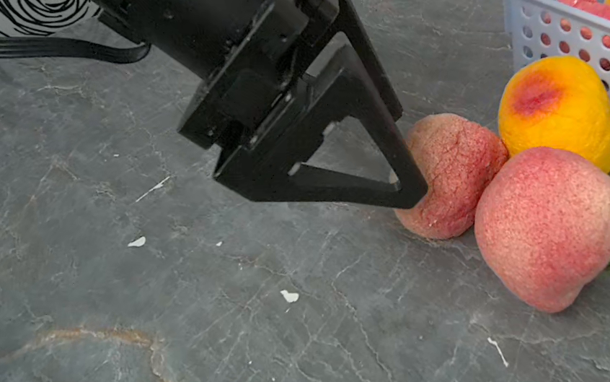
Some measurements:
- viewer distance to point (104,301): 33 cm
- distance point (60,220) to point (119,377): 14 cm
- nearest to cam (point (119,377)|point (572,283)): point (572,283)
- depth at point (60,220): 39 cm
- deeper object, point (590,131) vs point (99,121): point (99,121)
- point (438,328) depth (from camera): 24 cm
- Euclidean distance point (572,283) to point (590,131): 8 cm
